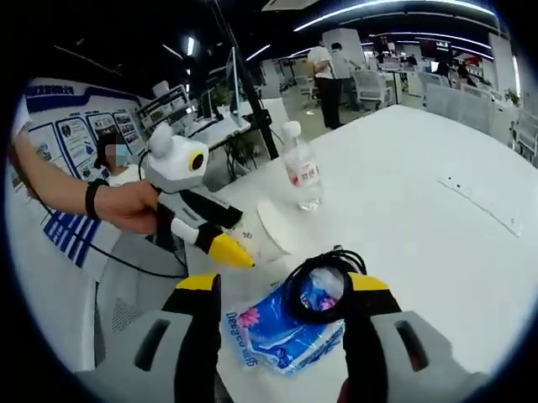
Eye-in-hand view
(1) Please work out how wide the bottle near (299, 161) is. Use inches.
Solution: ~2.0 inches
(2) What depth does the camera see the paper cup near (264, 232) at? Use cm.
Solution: ~17.6 centimeters
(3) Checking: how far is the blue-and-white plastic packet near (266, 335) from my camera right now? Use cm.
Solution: ~16.7 centimeters
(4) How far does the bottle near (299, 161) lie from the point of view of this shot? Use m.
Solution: ~0.289 meters
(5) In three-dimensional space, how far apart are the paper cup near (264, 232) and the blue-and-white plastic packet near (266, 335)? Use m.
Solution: ~0.133 meters
